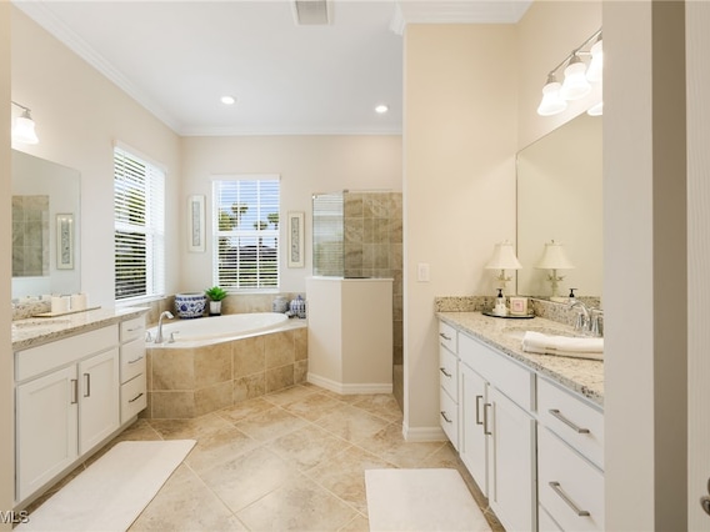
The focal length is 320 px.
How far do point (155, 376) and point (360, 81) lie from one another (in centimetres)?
324

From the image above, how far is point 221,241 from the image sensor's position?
4228mm

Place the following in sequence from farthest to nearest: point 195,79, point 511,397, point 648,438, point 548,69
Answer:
point 195,79 → point 548,69 → point 511,397 → point 648,438

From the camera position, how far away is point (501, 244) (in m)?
2.22

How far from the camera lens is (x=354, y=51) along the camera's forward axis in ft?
8.70

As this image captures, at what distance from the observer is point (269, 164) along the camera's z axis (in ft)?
13.6

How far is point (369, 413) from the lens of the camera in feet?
8.72

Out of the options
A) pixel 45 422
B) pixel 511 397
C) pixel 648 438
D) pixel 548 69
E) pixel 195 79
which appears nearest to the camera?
pixel 648 438

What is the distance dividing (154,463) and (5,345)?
151cm

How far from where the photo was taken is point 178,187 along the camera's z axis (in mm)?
4066

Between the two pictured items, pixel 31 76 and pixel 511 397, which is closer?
pixel 511 397

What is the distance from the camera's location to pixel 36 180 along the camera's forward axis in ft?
6.97

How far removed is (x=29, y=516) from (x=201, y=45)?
3219mm

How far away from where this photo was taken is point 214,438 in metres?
2.23

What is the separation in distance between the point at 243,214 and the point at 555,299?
365 cm

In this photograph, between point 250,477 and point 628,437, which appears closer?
point 628,437

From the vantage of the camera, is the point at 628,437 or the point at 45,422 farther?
the point at 45,422

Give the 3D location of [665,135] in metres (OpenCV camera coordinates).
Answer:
(0.49, -0.21, 0.53)

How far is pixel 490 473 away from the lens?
1519 mm

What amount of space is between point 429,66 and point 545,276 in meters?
1.63

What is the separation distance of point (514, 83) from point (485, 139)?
0.44 metres

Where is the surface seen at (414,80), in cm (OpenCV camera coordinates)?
(41, -130, 225)

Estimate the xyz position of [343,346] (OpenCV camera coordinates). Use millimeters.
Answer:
(-126, 797, 3128)
